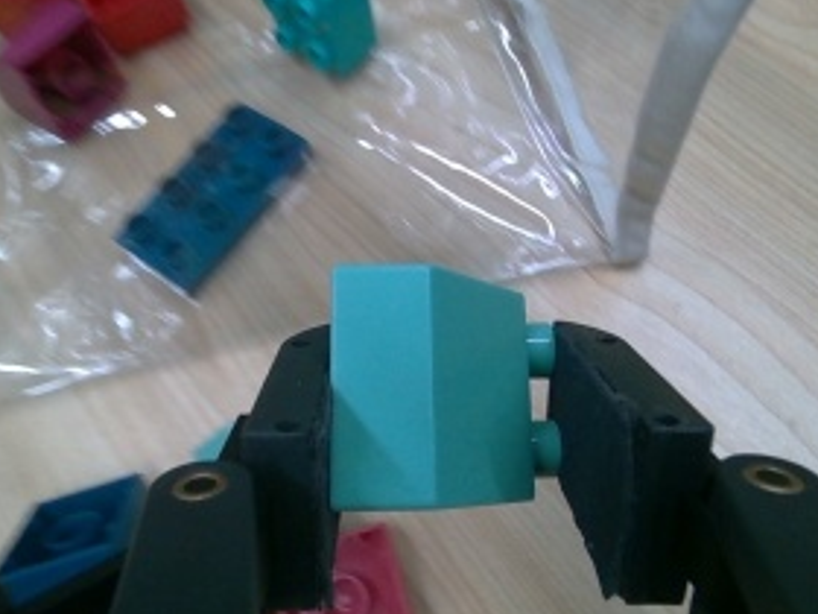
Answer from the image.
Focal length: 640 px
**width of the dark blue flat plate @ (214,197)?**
31 mm.

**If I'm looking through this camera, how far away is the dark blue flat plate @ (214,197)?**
203 mm.

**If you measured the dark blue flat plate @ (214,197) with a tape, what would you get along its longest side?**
61 mm.

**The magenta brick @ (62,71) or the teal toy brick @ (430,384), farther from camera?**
The magenta brick.

